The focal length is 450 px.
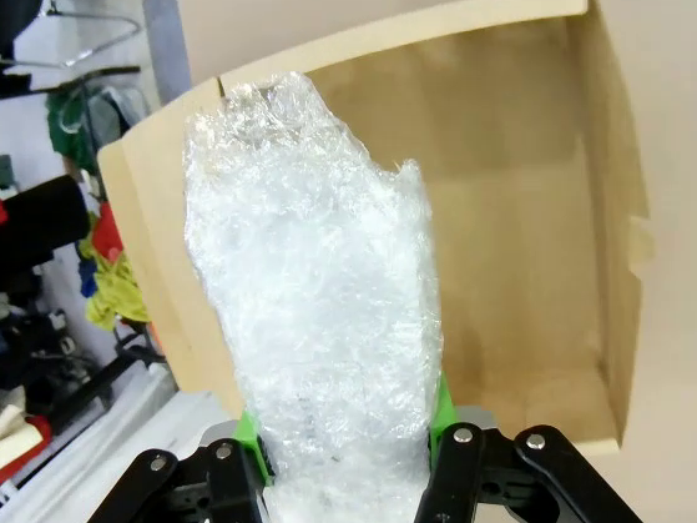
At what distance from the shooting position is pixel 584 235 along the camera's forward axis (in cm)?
26.0

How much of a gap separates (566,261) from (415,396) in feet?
0.67

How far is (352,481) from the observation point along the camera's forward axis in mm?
118

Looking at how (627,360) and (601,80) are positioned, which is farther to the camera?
(627,360)

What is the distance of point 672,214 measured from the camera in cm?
23.5

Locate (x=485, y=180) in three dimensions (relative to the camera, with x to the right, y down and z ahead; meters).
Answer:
(0.085, -0.050, 0.270)

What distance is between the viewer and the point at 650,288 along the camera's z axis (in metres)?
0.26

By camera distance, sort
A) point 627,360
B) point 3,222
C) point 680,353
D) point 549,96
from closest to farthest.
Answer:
point 627,360
point 549,96
point 680,353
point 3,222

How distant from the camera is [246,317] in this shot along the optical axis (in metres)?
0.10

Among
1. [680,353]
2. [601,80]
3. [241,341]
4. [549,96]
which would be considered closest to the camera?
[241,341]

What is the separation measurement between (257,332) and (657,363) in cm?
30.3

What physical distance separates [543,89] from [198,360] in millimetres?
334

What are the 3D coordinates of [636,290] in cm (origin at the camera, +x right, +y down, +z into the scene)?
(14.6, 1.5, 19.7)

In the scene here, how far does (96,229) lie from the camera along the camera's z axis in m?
1.34

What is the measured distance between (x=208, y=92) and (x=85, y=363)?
2427 millimetres

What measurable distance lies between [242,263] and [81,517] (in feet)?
4.90

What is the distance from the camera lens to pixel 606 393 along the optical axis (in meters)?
0.25

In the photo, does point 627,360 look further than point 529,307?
No

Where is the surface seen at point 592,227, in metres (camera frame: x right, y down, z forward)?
(0.154, -0.021, 0.257)

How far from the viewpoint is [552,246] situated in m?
0.27

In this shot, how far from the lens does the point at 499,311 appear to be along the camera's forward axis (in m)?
0.30

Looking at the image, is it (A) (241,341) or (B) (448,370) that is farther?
(B) (448,370)

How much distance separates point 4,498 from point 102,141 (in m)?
2.07
